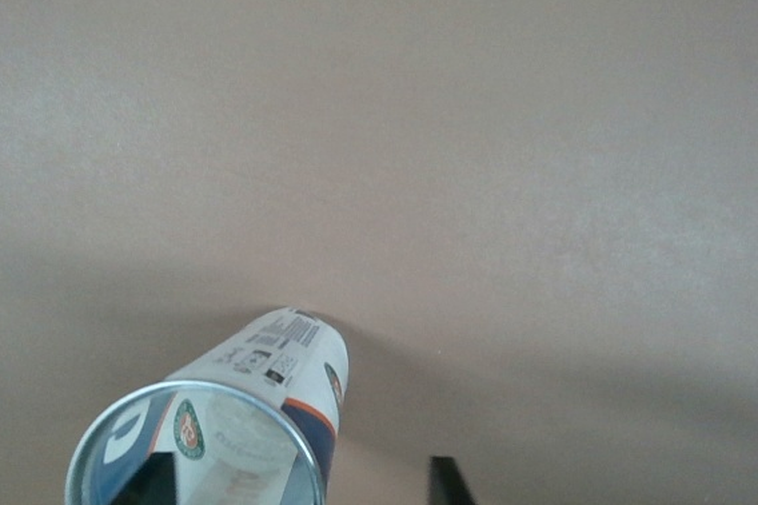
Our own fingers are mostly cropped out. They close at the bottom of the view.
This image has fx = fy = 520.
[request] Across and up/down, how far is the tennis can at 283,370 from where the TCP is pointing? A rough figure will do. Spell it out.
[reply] left one centimetre / up three centimetres
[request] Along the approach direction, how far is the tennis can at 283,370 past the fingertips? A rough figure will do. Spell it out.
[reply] four centimetres
